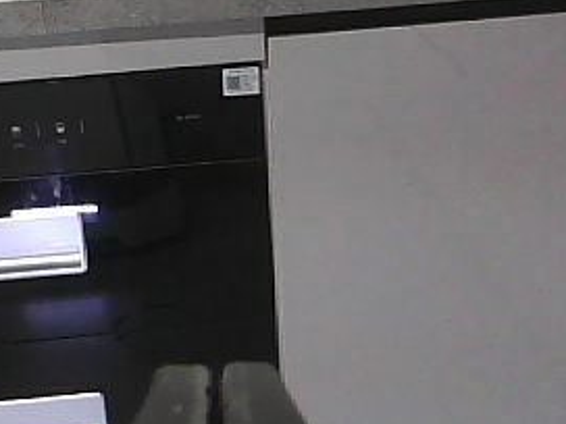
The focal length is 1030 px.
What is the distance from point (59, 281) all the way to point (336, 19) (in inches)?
16.86

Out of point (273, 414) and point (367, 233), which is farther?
point (367, 233)

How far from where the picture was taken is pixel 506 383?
129.4cm

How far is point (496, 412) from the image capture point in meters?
1.312

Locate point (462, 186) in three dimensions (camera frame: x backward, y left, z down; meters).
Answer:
(-1.176, -0.199, -0.029)

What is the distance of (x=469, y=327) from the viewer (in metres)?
1.255

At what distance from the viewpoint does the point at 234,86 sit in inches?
43.52

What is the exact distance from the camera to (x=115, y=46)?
1073 millimetres

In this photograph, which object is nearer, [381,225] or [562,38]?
[562,38]

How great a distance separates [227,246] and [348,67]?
0.806 feet

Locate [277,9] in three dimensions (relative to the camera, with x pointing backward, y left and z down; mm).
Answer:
(-1062, 6, -207)

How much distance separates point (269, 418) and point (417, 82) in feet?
3.407

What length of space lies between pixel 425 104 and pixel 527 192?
0.161m

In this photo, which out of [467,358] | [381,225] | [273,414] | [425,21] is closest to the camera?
[273,414]

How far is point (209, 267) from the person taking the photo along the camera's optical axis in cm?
119.2

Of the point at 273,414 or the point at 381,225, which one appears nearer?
the point at 273,414

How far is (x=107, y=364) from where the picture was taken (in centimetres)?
123.2

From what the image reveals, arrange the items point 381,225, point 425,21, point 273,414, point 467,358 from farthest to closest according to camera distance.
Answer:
point 467,358 → point 381,225 → point 425,21 → point 273,414

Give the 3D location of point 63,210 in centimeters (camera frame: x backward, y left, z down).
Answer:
(-114.5, 24.4, 0.0)

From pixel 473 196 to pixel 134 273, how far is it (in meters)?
0.392

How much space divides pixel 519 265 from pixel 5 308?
59.3 cm

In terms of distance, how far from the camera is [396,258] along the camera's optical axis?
1.208m

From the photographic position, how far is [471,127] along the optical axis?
1.148m
